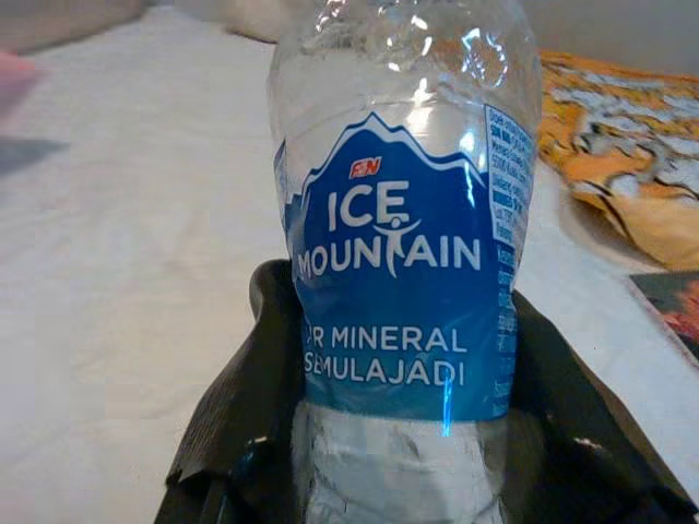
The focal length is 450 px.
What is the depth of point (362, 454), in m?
0.063
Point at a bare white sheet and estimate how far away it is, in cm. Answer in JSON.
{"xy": [139, 217], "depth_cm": 38.7}
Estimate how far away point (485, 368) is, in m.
0.064
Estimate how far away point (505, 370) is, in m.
0.067
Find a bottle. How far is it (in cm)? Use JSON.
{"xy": [406, 100], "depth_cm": 7.0}
